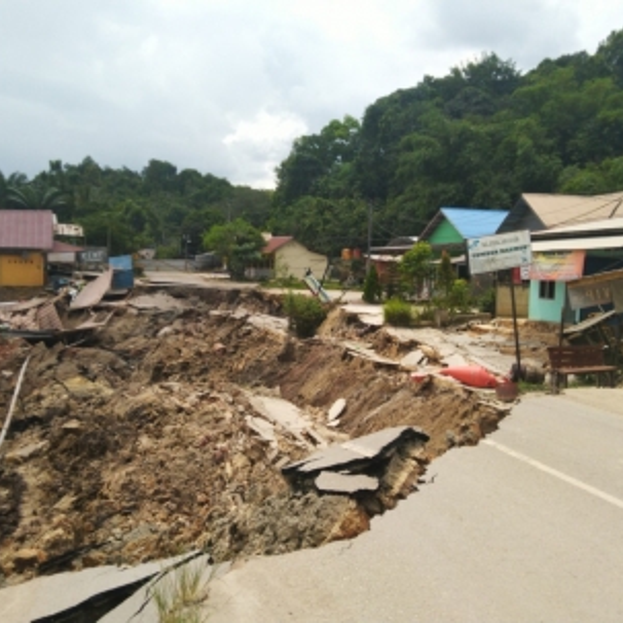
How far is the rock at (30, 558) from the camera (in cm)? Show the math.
Edges: (11, 560), (45, 553)
Physical span: about 36.1 cm
Span in pixels = sqrt((45 - 11)^2 + (560 - 553)^2) = 35 px
Focal length: about 720 px
Depth = focal length * physical span / span in pixels = 720 * 36.1 / 35 = 742.6 cm
